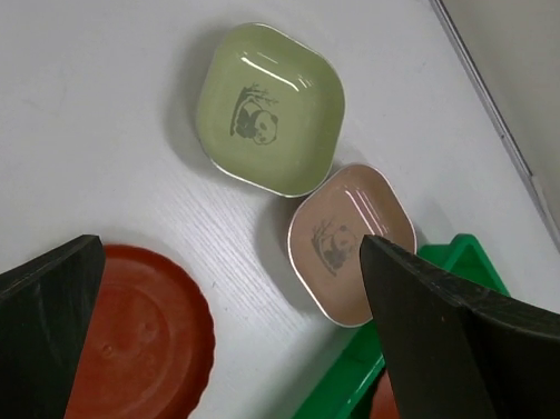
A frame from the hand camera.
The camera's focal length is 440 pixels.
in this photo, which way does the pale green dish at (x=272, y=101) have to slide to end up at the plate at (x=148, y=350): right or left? left
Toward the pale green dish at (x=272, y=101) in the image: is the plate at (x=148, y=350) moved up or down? up
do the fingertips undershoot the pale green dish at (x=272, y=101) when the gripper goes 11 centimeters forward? yes
